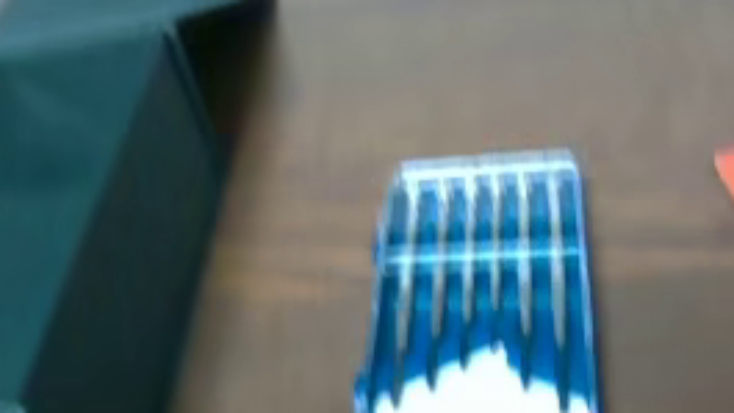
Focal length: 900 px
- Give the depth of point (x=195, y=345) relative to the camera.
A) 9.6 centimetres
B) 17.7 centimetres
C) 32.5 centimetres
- C
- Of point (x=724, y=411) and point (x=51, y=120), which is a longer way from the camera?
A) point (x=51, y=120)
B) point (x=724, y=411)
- A
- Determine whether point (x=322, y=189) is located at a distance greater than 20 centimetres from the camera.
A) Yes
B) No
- A
